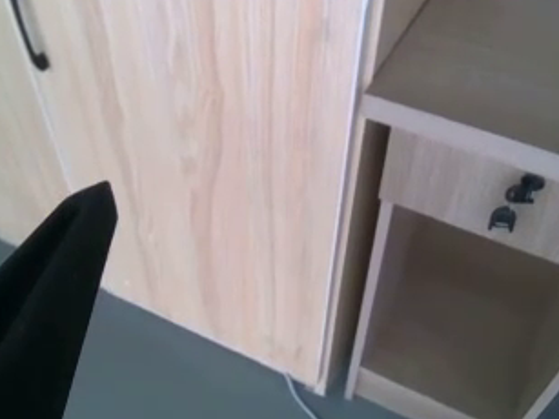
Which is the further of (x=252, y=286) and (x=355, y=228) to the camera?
(x=252, y=286)

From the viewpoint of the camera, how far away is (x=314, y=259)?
79.2cm

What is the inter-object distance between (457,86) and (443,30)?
9.9 centimetres

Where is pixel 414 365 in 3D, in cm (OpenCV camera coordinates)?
(23.1, 26.8, 101.4)

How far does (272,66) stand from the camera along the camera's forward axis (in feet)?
1.976

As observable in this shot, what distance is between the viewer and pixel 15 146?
0.970 m

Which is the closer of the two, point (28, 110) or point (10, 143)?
point (28, 110)

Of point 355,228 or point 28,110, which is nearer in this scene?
point 355,228

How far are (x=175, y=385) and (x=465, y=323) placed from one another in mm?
546

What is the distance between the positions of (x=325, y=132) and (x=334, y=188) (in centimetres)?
7.9

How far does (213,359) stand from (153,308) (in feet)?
0.498

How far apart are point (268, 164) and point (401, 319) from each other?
19.57 inches

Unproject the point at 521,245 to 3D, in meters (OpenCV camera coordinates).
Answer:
(0.255, 0.038, 0.623)

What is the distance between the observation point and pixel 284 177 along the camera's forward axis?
2.321ft

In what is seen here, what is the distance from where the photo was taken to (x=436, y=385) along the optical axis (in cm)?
99.0

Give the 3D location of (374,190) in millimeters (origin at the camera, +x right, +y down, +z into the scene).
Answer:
(118, -22, 741)

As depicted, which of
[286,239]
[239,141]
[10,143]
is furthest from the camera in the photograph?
[10,143]

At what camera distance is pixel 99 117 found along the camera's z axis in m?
0.799

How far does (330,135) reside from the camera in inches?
24.77

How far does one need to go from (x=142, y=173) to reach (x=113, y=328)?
48.2 cm

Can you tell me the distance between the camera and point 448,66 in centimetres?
60.3

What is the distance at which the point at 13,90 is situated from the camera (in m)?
0.855

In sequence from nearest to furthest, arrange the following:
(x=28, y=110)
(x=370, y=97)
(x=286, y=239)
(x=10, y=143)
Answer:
(x=370, y=97) → (x=286, y=239) → (x=28, y=110) → (x=10, y=143)
